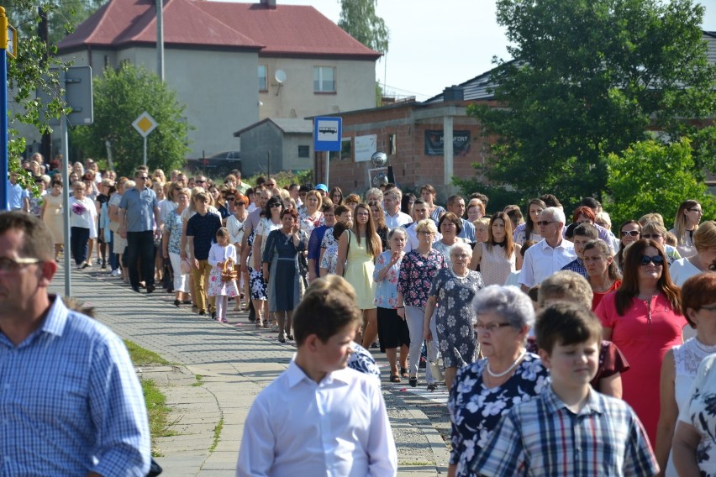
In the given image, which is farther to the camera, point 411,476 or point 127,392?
point 411,476

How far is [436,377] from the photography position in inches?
440

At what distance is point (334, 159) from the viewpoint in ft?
177

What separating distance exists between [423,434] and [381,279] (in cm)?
371

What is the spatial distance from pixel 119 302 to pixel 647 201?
9.80 m

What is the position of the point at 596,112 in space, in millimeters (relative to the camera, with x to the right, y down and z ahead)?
(8044, -4270, 40281)

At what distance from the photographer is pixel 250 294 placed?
17344 mm

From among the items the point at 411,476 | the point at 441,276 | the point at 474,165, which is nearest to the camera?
the point at 411,476

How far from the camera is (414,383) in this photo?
12250 mm

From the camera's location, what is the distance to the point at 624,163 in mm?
22719

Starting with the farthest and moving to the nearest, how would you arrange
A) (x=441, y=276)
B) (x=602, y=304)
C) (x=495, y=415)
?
(x=441, y=276)
(x=602, y=304)
(x=495, y=415)

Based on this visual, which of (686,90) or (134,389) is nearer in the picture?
(134,389)

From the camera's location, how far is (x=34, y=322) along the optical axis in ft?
12.2

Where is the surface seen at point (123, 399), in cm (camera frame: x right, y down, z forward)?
(-72, 50, 370)

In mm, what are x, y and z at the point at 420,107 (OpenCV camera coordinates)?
(2535, -5292, 48312)

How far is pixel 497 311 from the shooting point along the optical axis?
473 centimetres

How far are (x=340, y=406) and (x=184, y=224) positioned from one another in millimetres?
13484

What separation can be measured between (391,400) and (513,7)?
1329 inches

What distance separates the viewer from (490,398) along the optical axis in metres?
4.70

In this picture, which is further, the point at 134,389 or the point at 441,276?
the point at 441,276

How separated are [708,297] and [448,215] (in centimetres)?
738

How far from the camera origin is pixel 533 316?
4.77m

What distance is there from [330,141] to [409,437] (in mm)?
10732
